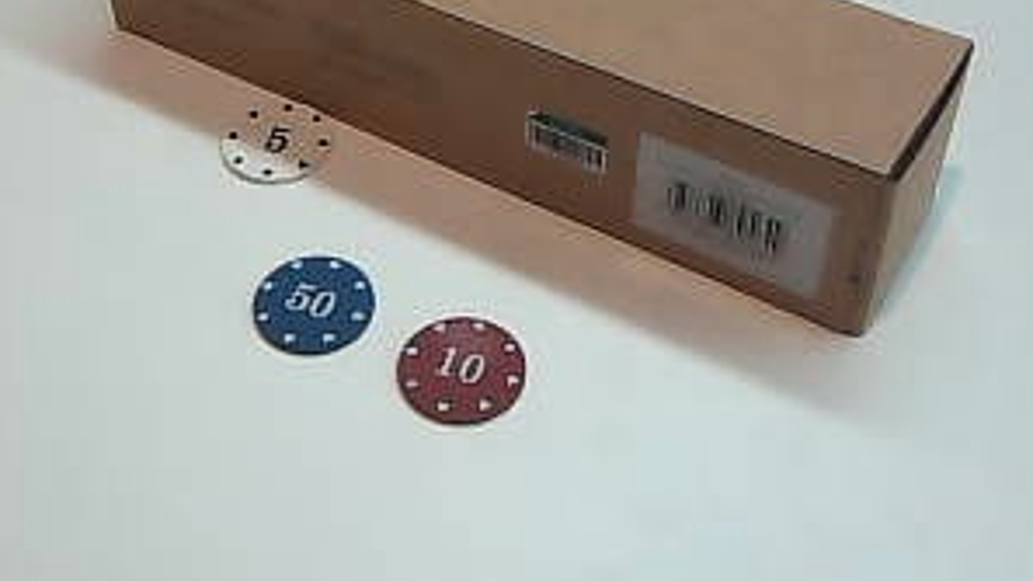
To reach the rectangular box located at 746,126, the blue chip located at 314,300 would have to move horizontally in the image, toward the right.
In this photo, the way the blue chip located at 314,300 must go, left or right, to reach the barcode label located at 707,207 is right.
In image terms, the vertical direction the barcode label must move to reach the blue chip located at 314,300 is down.
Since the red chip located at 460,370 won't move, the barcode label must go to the left in the image to meet it.
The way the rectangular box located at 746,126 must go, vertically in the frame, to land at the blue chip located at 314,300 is down.
